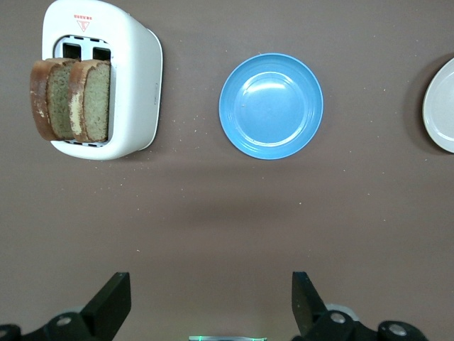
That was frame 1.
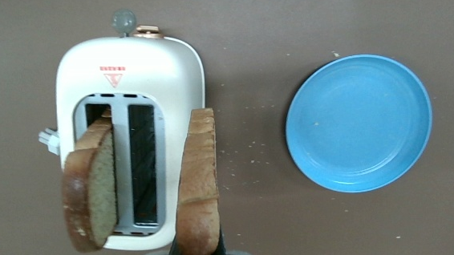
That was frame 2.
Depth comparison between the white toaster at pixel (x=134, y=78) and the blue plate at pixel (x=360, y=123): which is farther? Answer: the blue plate
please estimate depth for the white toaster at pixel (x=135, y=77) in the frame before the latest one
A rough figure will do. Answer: roughly 399 millimetres
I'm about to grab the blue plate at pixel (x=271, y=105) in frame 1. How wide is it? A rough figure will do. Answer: roughly 198 millimetres
